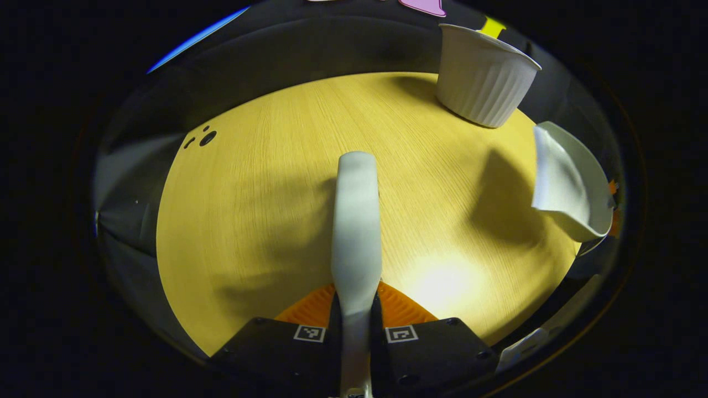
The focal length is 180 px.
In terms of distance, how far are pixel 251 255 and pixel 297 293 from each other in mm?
76

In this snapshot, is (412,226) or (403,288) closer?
(403,288)

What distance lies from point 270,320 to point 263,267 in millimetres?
118

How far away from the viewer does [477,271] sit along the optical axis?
16.0 centimetres

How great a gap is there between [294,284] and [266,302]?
0.047m

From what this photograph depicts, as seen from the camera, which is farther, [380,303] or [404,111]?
[404,111]

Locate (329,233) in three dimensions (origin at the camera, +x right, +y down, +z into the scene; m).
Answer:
(-0.027, 0.039, 0.193)

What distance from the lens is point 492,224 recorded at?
0.185 meters

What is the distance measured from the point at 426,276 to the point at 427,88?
48.8cm

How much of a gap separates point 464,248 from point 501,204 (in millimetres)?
109

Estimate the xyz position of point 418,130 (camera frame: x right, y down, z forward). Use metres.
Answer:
(0.111, -0.139, 0.265)

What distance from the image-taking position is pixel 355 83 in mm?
357

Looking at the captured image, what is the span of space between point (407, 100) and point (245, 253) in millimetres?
432

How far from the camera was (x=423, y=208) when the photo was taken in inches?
7.95

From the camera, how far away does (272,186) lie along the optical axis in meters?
0.226

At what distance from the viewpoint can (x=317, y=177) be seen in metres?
0.228

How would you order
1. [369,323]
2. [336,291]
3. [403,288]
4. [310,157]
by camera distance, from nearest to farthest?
1. [369,323]
2. [336,291]
3. [403,288]
4. [310,157]

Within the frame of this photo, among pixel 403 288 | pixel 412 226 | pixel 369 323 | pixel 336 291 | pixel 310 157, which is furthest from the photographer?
pixel 310 157

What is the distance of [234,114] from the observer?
0.333m

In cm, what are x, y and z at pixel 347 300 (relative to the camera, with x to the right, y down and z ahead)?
(-0.5, 7.8, 10.6)

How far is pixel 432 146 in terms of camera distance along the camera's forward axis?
0.247 m

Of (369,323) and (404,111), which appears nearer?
(369,323)

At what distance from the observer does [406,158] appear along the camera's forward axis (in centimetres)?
23.7
